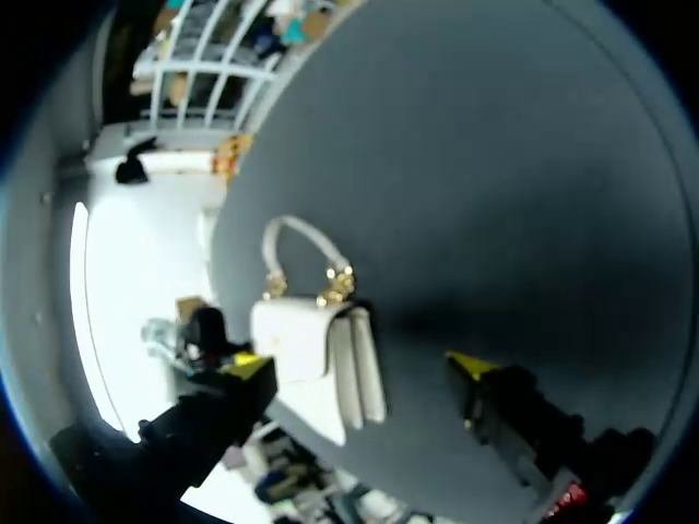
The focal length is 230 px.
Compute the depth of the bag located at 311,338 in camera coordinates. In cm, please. It's 18.6 centimeters away.
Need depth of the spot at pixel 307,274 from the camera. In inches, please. Looks like 10.9 inches.
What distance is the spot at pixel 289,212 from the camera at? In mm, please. Somewhere near 292 millimeters.
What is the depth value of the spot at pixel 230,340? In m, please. It's 0.780 meters away.
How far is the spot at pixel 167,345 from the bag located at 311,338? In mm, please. Straight line: 366 millimeters.
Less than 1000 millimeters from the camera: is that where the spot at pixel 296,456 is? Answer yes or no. no
